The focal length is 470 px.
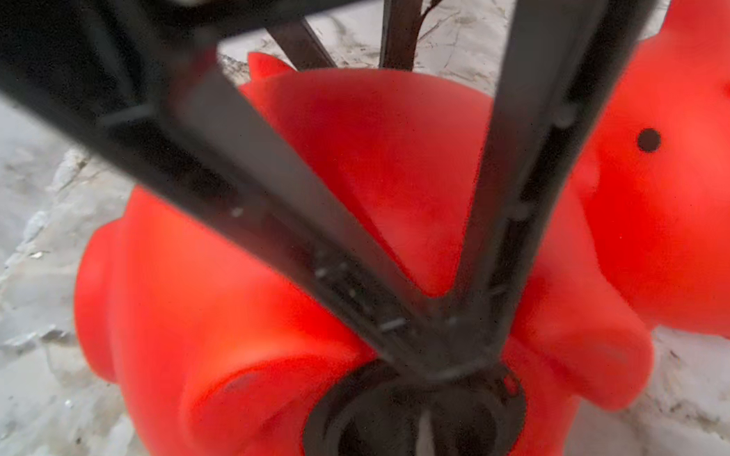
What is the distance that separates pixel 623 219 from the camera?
0.140 metres

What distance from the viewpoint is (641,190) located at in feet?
0.434

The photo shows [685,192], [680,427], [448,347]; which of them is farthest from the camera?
[680,427]

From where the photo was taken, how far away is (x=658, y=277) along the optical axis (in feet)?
0.455

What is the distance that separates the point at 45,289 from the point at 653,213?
0.202 meters

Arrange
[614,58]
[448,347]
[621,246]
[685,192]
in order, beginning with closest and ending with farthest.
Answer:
[614,58] → [448,347] → [685,192] → [621,246]

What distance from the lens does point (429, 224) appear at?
8.0 cm

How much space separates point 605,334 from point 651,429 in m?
0.124

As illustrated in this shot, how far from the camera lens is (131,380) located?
0.299ft

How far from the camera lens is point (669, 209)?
0.417ft

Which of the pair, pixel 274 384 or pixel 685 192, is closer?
pixel 274 384

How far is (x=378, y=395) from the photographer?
0.270ft

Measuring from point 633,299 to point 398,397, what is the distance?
0.354 feet

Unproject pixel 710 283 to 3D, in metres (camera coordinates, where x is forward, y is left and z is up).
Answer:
(0.130, -0.102, -0.015)

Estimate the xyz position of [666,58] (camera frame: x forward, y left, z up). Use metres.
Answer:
(0.135, -0.097, 0.051)

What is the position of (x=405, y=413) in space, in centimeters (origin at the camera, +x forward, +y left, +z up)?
(8.7, -0.8, -3.0)

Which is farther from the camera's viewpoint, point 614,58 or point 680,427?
point 680,427

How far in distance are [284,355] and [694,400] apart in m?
0.175

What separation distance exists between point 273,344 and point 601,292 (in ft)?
0.178

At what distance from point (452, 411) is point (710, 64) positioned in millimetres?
120

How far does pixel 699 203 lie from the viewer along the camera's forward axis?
122 millimetres

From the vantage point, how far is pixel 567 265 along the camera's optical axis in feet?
0.265

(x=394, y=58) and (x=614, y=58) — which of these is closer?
(x=614, y=58)
